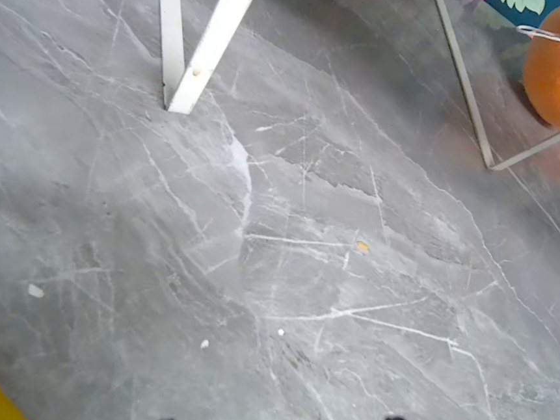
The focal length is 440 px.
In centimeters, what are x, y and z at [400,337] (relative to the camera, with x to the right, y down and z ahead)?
(7.0, 6.9, 25.4)

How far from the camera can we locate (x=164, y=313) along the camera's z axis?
18.8 centimetres

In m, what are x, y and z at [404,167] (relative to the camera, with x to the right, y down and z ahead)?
(0.089, -0.029, 0.311)

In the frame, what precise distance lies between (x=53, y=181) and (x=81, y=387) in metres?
0.077

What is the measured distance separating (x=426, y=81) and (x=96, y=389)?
0.326 meters

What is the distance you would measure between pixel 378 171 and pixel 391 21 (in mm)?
154

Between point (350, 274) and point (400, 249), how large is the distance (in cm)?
4.8

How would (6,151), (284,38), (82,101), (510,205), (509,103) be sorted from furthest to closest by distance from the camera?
(509,103) > (510,205) > (284,38) > (82,101) > (6,151)

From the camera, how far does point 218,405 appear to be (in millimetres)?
187

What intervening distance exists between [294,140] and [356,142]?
5.3 cm

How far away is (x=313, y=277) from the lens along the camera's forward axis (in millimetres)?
235

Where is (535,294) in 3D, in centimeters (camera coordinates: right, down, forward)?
(20.3, 6.2, 34.5)

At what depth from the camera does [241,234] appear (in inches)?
8.69

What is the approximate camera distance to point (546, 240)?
0.385 m

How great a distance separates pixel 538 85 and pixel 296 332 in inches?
14.55

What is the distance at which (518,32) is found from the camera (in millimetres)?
526

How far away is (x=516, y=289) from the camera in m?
0.334

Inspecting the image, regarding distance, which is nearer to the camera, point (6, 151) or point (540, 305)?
point (6, 151)

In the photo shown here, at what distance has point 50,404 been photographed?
15.7 cm

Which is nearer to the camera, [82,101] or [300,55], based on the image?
[82,101]

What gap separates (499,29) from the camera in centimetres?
49.5

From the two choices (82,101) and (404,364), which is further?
(404,364)

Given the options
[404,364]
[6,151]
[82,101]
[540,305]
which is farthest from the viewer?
[540,305]
